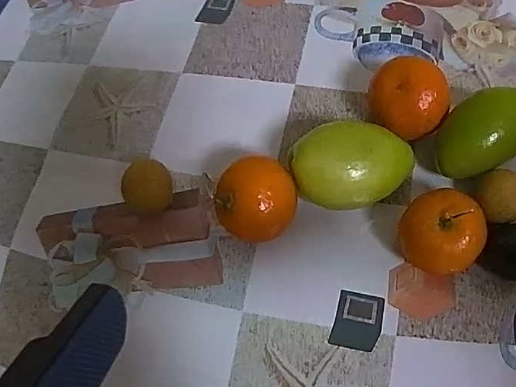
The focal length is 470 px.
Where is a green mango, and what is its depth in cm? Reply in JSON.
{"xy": [491, 124], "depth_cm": 20.1}
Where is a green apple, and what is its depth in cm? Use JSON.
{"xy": [347, 162], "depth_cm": 19.2}
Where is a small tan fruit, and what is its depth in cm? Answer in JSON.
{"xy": [500, 193], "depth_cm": 19.6}
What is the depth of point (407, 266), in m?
0.20
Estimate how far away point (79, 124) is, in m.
0.24
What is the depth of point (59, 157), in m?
0.23
